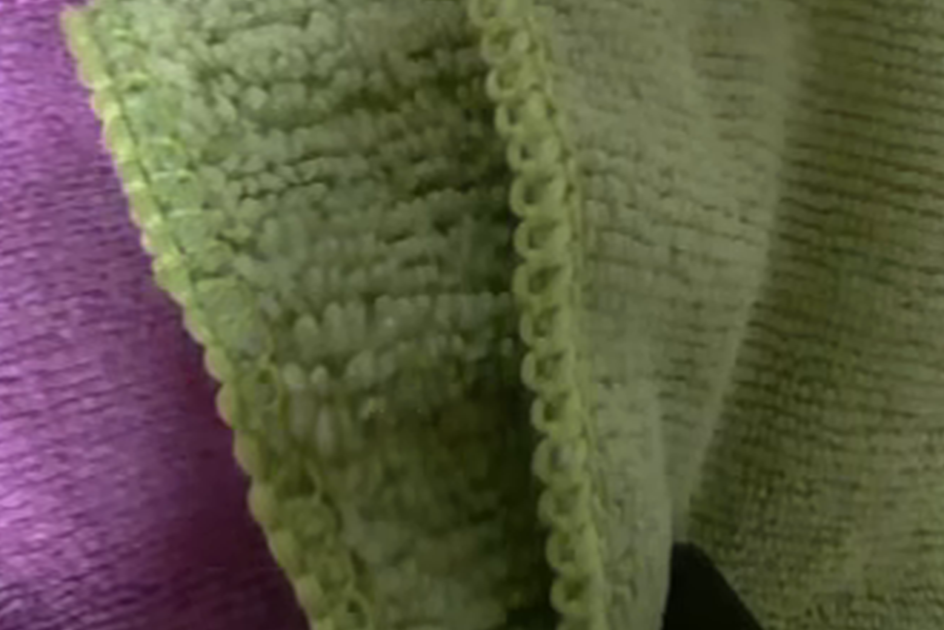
Question: Operator question: is the cloth located at (27,531) on the right of the gripper?
Answer: no

